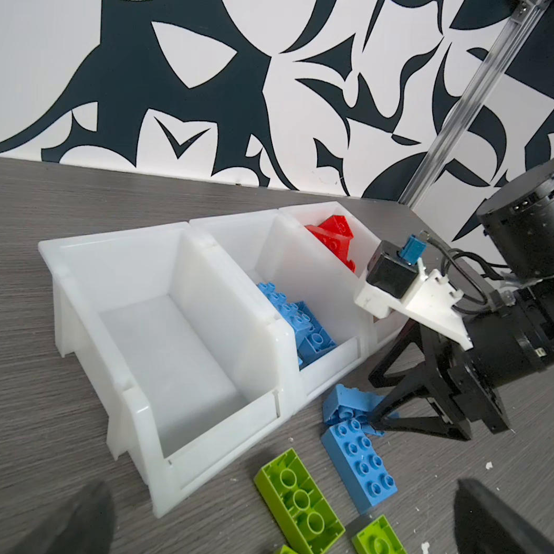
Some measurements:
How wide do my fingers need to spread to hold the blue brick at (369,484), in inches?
~1.4in
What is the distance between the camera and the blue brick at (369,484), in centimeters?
~28.2cm
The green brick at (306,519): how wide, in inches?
~1.5in
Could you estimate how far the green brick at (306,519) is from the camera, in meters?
~0.244m
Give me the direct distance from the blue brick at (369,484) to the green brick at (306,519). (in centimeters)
~6.5cm
